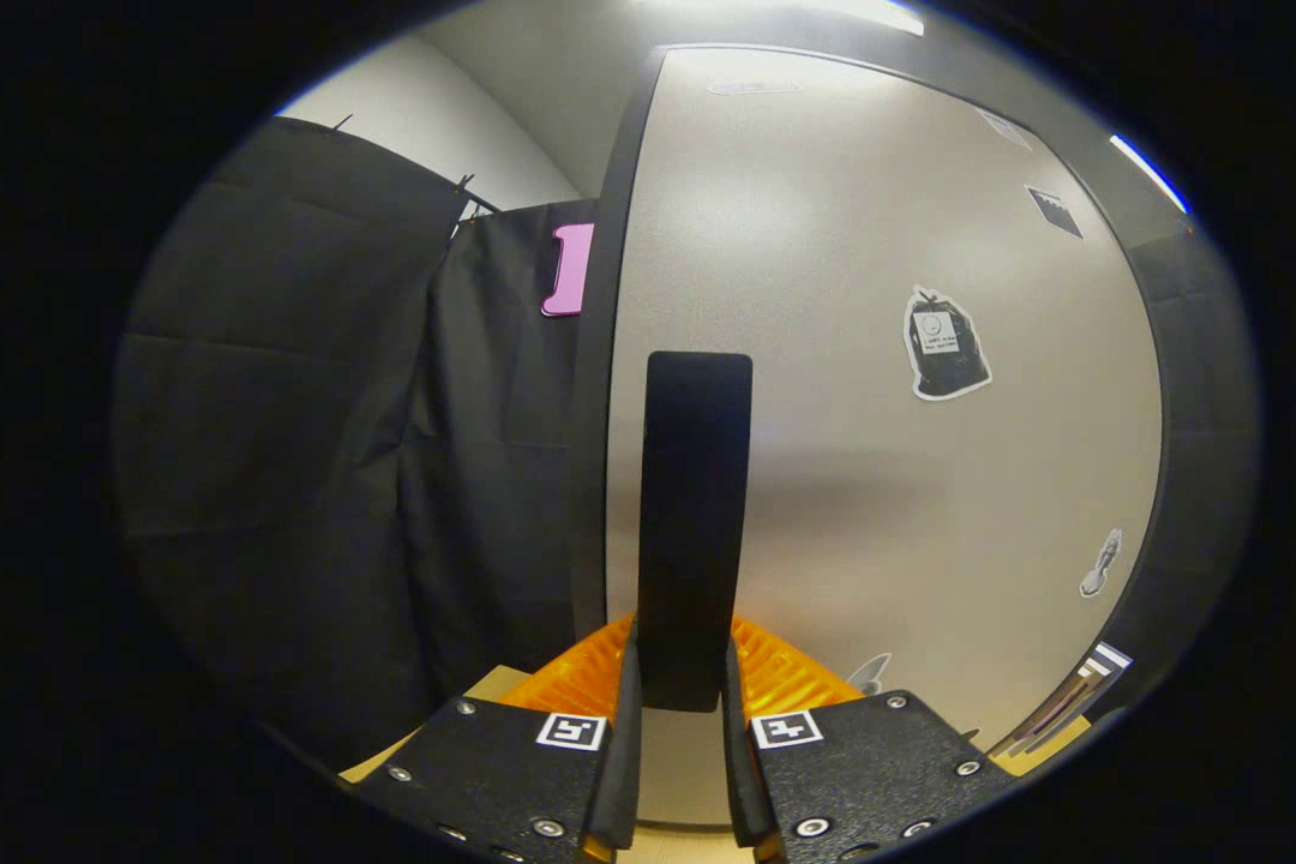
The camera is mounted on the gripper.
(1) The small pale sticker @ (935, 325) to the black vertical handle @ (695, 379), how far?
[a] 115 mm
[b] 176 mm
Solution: a
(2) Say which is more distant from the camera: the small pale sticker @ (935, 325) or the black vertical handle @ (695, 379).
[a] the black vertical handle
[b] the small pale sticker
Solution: b
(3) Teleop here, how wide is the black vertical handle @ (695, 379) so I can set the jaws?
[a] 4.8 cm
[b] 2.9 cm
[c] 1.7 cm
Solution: b
